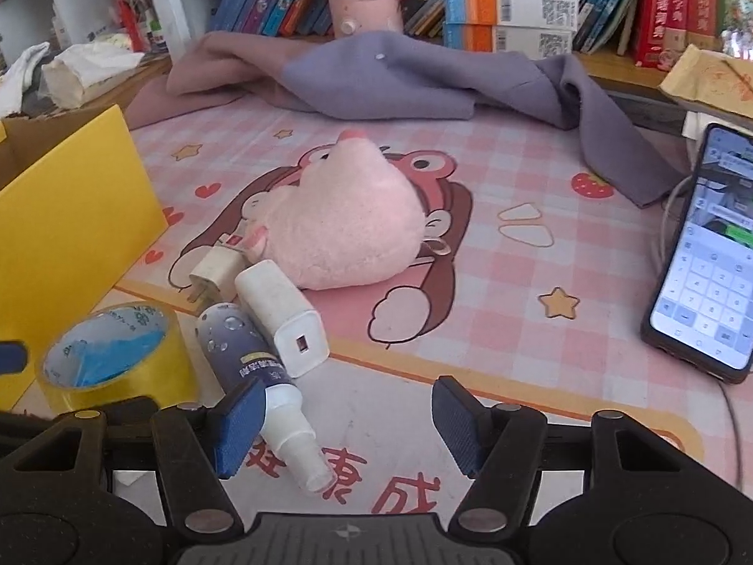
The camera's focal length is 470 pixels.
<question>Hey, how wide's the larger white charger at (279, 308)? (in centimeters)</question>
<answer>Something like 2.8 centimeters.</answer>
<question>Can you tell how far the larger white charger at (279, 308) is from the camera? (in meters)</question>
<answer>0.234 meters or so.</answer>
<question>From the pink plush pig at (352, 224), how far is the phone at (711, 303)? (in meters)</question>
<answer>0.216 meters</answer>
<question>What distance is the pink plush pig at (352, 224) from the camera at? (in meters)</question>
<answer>I'd say 0.253 meters.</answer>
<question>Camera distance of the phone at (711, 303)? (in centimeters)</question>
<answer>That's 20.5 centimeters.</answer>
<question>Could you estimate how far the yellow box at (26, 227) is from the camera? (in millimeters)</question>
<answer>Somewhere near 251 millimeters.</answer>
